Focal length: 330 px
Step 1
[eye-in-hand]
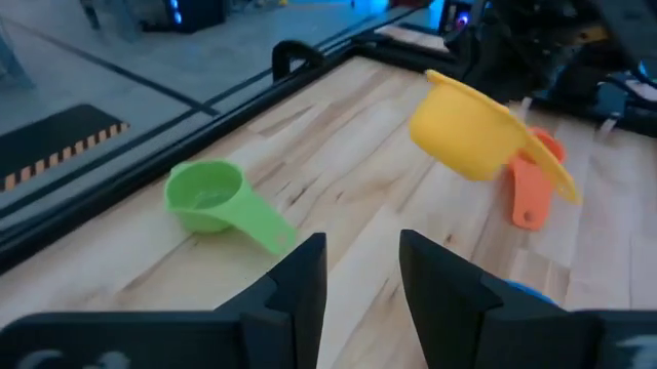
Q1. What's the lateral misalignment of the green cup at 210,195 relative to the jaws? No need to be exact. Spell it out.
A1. Left fourteen centimetres

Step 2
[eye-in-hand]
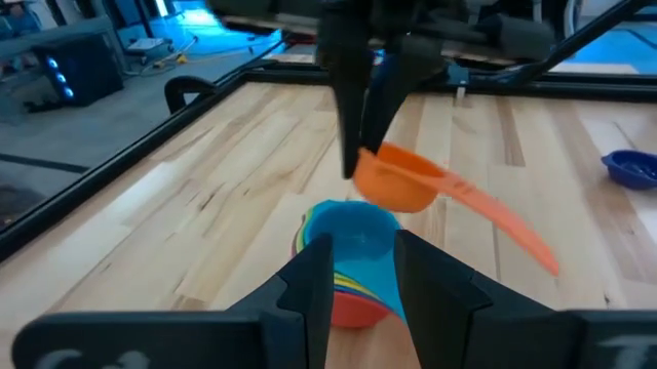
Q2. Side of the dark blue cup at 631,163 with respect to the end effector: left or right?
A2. Right

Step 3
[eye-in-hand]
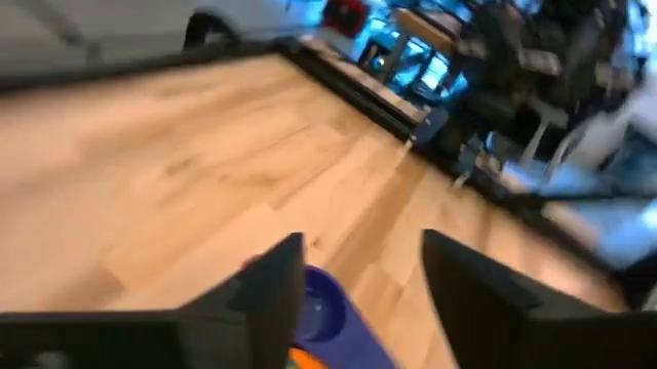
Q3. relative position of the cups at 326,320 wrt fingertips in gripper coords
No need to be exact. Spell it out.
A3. Left one centimetre / down ten centimetres / forward seven centimetres

